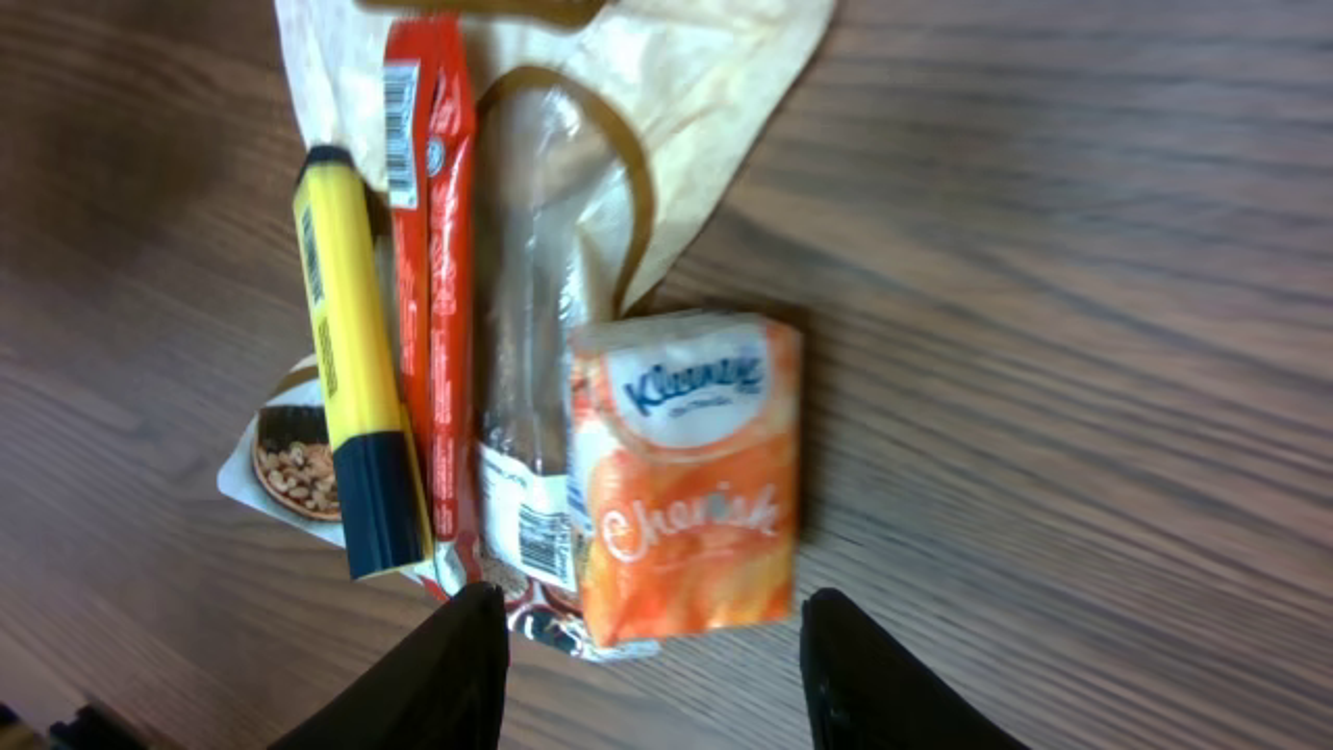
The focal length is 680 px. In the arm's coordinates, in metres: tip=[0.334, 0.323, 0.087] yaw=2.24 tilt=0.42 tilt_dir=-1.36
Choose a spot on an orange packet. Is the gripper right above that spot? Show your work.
Orange packet: pixel (682, 378)
Where the gripper would land: (767, 465)
Gap right in the picture: about -0.017 m
Gap up in the picture: about 0.020 m
Picture right, in the arm's axes = (cos(yaw), sin(yaw)) = (cos(2.24), sin(2.24)) = (-0.620, 0.784)
Picture up, in the arm's axes = (-sin(yaw), cos(yaw)) = (-0.784, -0.620)
Move = gap right * picture right + gap up * picture up = -0.017 * (-0.620, 0.784) + 0.020 * (-0.784, -0.620) = (-0.005, -0.026) m
Goal = tip + move = (0.334, 0.323) + (-0.005, -0.026) = (0.329, 0.297) m
Length of the move = sqrt((-0.005)^2 + (-0.026)^2) = 0.026 m
Lined up (within 0.02 m)? 0.026 >= 0.02, so no
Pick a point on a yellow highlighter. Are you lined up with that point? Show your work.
Yellow highlighter: pixel (386, 523)
Where the gripper would land: (767, 465)
Gap right in the picture: about -0.085 m
Gap up in the picture: about -0.018 m
Picture right, in the arm's axes = (cos(yaw), sin(yaw)) = (cos(2.24), sin(2.24)) = (-0.620, 0.784)
Picture up, in the arm's axes = (-sin(yaw), cos(yaw)) = (-0.784, -0.620)
Move = gap right * picture right + gap up * picture up = -0.085 * (-0.620, 0.784) + (-0.018) * (-0.784, -0.620) = (0.067, -0.055) m
Goal = tip + move = (0.334, 0.323) + (0.067, -0.055) = (0.401, 0.268) m
Length of the move = sqrt(0.067^2 + (-0.055)^2) = 0.087 m
Lined up (within 0.02 m)? 0.087 >= 0.02, so no
